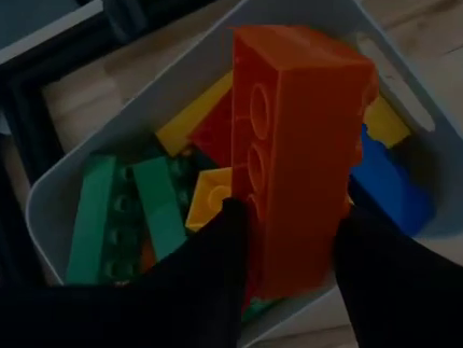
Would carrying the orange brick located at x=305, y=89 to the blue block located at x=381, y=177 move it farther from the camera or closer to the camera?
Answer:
farther
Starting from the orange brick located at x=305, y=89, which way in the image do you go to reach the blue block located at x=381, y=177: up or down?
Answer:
down
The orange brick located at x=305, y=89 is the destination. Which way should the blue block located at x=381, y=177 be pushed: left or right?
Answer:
left
